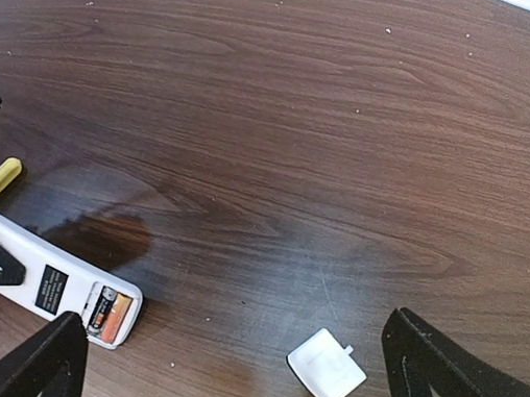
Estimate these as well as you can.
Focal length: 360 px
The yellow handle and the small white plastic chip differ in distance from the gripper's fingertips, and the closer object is the small white plastic chip.
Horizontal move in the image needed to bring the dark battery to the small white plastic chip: right.
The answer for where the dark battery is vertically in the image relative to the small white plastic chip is up.
